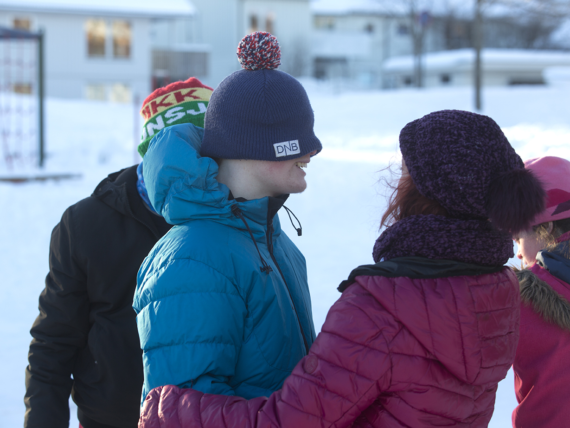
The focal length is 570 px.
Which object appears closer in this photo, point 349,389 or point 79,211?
point 349,389

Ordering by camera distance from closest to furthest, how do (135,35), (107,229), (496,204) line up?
(496,204) < (107,229) < (135,35)

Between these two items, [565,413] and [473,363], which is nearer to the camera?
[473,363]

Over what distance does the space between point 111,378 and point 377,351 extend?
120cm

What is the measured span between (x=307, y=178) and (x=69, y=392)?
26.0 ft

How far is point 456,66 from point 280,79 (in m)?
29.2

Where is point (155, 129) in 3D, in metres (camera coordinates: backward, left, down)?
(-2.21, 0.50, -0.33)

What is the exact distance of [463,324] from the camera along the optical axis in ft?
4.18

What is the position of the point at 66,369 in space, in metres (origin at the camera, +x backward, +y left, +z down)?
(-2.12, 0.82, 0.58)

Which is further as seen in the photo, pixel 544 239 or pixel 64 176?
pixel 64 176

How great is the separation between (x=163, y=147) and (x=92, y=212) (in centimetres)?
72

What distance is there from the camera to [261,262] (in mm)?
1550

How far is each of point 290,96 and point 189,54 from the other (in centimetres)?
2606

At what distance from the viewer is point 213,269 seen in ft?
4.64

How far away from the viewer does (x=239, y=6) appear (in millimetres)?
30023

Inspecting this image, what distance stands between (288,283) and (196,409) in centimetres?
53

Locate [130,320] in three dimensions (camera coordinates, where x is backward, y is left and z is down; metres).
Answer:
(-2.11, 0.57, 0.40)

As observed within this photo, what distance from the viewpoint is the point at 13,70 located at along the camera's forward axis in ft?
76.0

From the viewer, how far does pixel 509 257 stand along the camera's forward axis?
142cm

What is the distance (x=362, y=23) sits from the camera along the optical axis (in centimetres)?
3739

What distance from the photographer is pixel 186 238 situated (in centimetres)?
146

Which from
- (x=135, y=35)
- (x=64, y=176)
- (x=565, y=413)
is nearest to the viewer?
(x=565, y=413)

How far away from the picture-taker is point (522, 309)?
5.98ft
